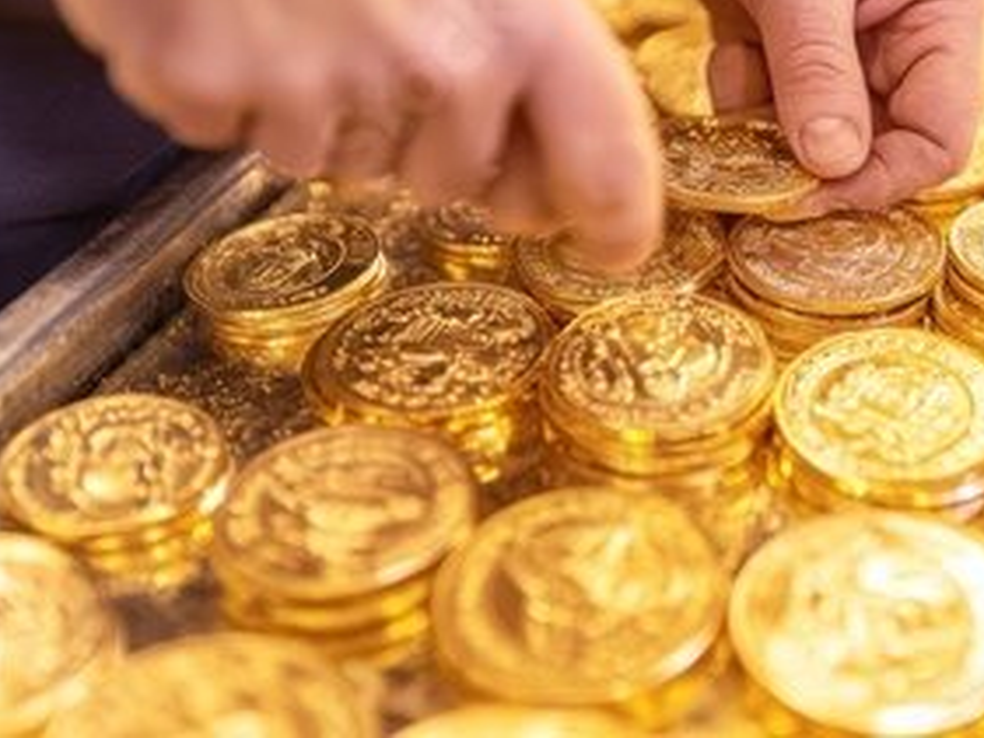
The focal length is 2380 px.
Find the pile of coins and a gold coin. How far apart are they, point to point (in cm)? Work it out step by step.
Pile of coins: pixel (344, 540), depth ≈ 31.1 cm
Gold coin: pixel (579, 599), depth ≈ 30.5 cm
Offset across the image ≈ 3.2 cm
Depth offset = 31.1 - 30.5 = 0.6 cm
Distance = √(offset across the image² + depth offset²) = √(3.2² + 0.6²) = 3.3 cm
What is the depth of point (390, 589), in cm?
30.7
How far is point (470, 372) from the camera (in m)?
0.343
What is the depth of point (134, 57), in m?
0.267
